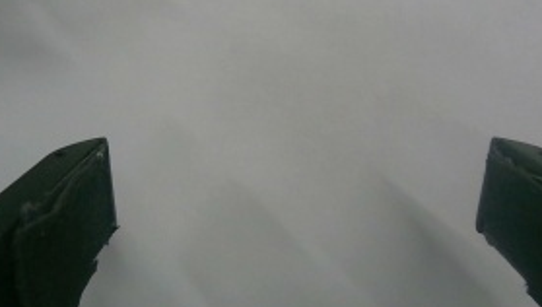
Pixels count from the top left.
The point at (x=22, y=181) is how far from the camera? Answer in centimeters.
7.0 centimeters
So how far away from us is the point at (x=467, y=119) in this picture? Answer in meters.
0.133 meters
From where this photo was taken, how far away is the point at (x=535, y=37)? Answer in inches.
5.7 inches
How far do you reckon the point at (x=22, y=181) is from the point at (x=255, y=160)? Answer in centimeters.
7.0 centimeters
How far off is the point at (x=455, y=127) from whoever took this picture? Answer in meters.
0.132 meters
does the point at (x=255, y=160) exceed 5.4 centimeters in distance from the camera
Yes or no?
yes
